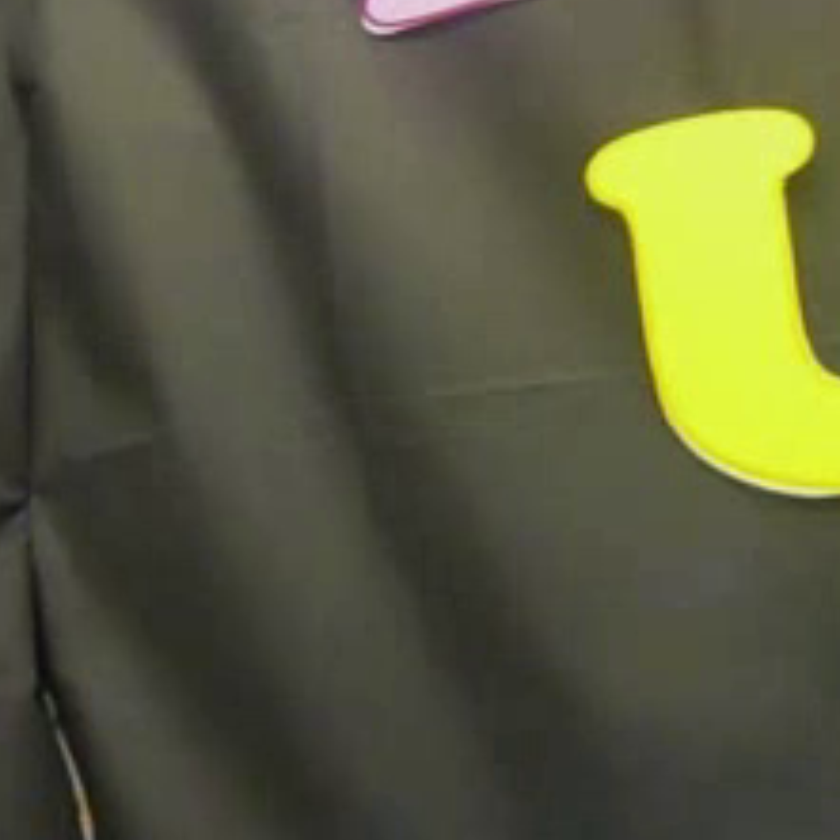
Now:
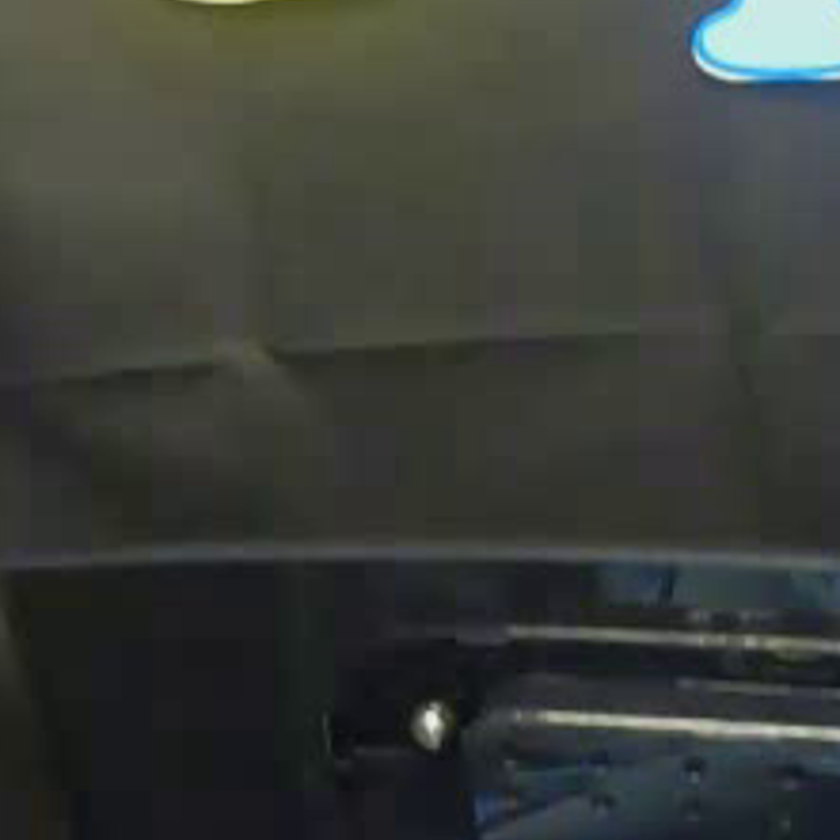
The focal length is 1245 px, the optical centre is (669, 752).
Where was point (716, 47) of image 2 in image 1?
out of view
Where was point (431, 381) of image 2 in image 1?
out of view
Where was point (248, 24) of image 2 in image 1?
[832, 518]
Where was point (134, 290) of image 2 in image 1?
[743, 789]
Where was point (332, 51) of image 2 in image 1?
out of view
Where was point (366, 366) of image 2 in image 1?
out of view
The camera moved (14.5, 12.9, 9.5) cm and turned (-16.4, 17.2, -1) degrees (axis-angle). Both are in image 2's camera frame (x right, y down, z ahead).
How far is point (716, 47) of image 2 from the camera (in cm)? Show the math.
Match in image 1: out of view, so can't triangulate
Depth ≈ 58.9 cm
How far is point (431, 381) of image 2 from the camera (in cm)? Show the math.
Match in image 1: out of view, so can't triangulate
Depth ≈ 71.9 cm
